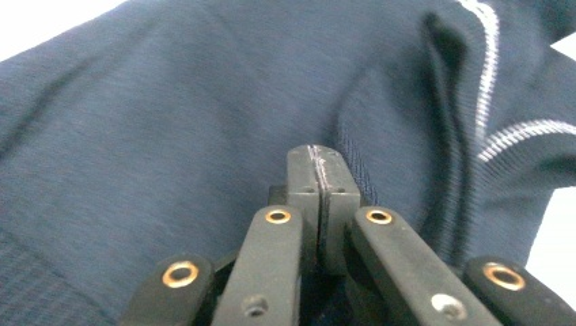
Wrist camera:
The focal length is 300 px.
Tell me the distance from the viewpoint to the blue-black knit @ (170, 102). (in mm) 153 millimetres, roughly.
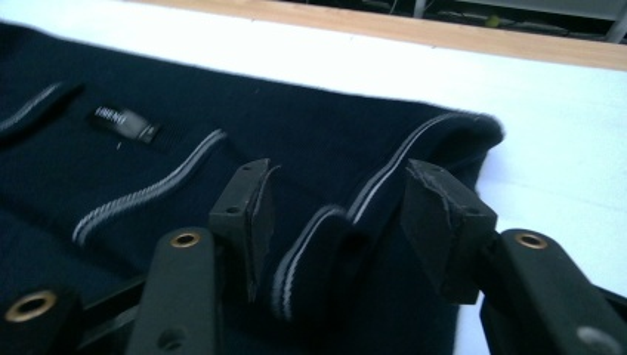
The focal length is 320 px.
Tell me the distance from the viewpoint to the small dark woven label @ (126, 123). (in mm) 242 millimetres, roughly.
